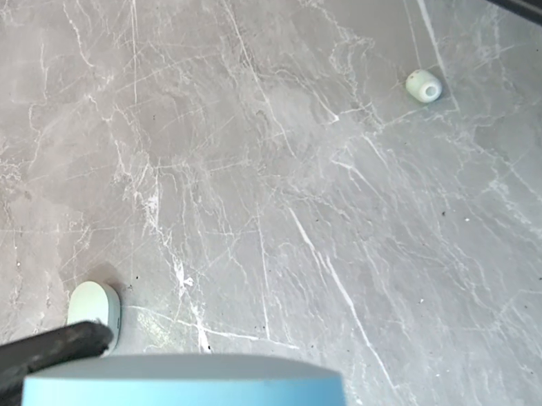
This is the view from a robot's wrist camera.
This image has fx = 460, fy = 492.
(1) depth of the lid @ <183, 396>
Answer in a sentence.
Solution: The lid @ <183, 396> is at a depth of 7 centimetres.
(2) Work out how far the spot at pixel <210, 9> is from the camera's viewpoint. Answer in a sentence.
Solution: In this image, the depth of the spot at pixel <210, 9> is roughly 40 centimetres.
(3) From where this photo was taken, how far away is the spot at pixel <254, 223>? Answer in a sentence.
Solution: The camera's distance to the spot at pixel <254, 223> comes out to 35 centimetres.
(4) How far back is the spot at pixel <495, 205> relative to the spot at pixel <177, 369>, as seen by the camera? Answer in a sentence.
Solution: Subtracting the depth of the spot at pixel <177, 369> from that of the spot at pixel <495, 205> gives 24 centimetres.
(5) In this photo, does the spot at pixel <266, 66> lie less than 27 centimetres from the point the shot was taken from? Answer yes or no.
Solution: No.
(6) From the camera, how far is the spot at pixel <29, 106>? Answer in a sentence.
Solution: The camera is separated from the spot at pixel <29, 106> by 43 centimetres.
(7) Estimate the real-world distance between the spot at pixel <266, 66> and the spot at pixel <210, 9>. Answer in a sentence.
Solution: The estimated distance from the spot at pixel <210, 9> to the spot at pixel <266, 66> is 7 centimetres.
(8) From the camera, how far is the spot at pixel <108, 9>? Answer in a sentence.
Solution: Seen from the camera, the spot at pixel <108, 9> lies at a depth of 43 centimetres.
